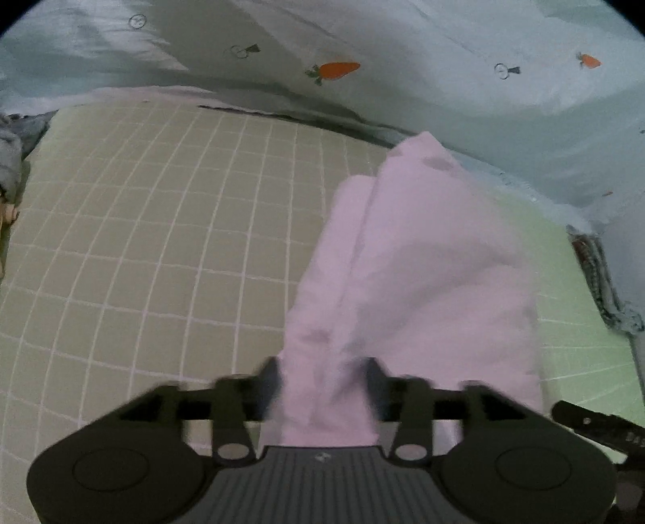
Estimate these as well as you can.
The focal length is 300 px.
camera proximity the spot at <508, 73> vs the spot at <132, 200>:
the spot at <132, 200>
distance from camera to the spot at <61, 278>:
19 cm
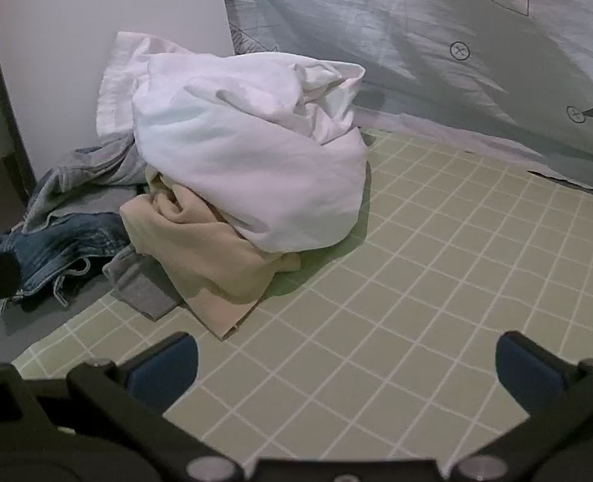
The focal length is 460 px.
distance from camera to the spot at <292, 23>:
70 cm
